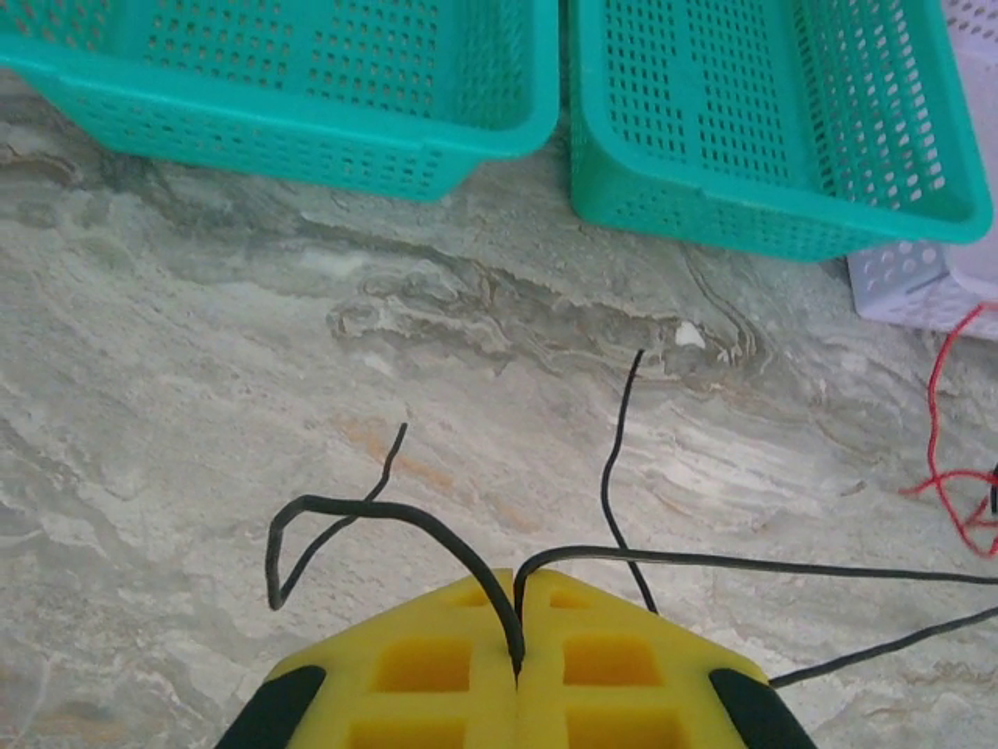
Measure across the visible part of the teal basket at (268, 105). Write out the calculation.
True size ≈ 23.4 cm
Edges: (49, 99), (557, 99)
Size in the image = 557 - 49 = 508 px
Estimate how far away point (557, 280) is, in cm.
38.4
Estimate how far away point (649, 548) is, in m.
0.35
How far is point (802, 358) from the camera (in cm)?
42.0
